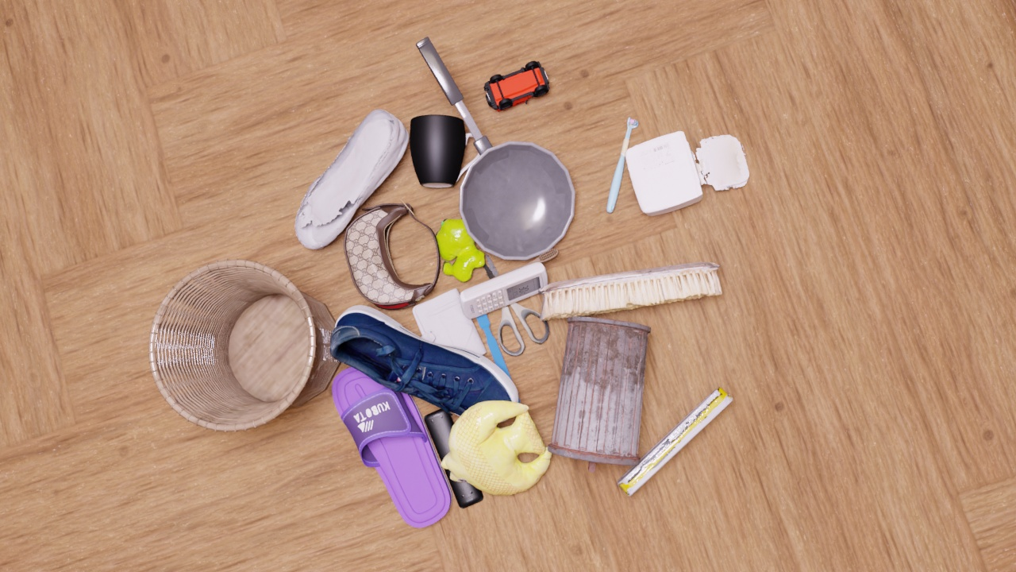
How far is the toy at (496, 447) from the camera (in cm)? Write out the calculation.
Endpoints: (441, 461), (550, 460)
Actual size: about 16.0 cm
Size in pixels = sqrt((550 - 441)^2 + (461 - 460)^2) = 109 px
Focal length: about 730 px
Depth = focal length * actual size / size in pixels = 730 * 16.0 / 109 = 107.2 cm
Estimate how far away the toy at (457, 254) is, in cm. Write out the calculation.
Endpoints: (440, 226), (472, 276)
Actual size: about 9.1 cm
Size in pixels = sqrt((472 - 440)^2 + (276 - 226)^2) = 59 px
Depth = focal length * actual size / size in pixels = 730 * 9.1 / 59 = 112.6 cm
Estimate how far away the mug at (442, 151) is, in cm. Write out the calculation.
Endpoints: (438, 114), (438, 188)
Actual size: about 11.4 cm
Size in pixels = 188 - 114 = 74 px
Depth = focal length * actual size / size in pixels = 730 * 11.4 / 74 = 112.5 cm
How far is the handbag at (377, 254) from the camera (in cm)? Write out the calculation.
Endpoints: (392, 204), (392, 309)
Actual size: about 16.2 cm
Size in pixels = 309 - 204 = 105 px
Depth = focal length * actual size / size in pixels = 730 * 16.2 / 105 = 112.6 cm
